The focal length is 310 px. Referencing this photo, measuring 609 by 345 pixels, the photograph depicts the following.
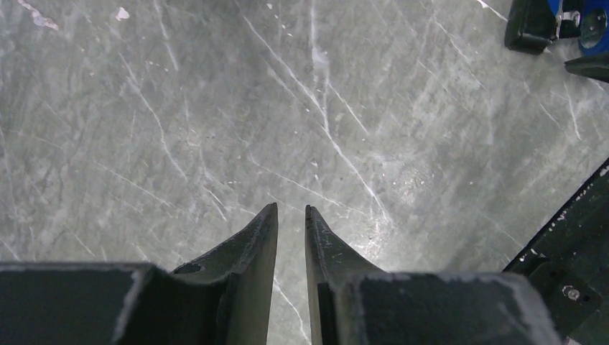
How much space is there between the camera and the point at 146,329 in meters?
0.034

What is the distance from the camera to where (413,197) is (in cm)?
29.2

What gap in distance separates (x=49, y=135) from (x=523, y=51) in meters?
0.446

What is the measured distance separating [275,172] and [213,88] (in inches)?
3.79

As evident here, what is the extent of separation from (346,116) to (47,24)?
0.958 feet

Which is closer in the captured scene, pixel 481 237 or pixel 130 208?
pixel 481 237

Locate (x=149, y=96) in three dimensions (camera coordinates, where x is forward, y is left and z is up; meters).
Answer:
(0.293, 0.147, 0.074)

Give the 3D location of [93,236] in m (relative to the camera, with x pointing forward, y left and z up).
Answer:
(0.326, 0.224, -0.066)

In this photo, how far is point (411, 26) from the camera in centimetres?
26.5

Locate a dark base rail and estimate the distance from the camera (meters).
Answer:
[567,251], 0.289 meters

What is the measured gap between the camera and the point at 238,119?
0.955 ft

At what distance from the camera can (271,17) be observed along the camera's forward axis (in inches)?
10.70

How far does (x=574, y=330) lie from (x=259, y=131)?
0.360m

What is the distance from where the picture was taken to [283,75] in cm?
28.0

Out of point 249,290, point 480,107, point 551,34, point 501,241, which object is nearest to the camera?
point 249,290

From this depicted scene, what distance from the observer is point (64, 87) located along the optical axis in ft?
0.977

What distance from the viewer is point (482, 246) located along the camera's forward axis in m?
0.297

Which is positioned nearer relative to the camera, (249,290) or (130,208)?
(249,290)
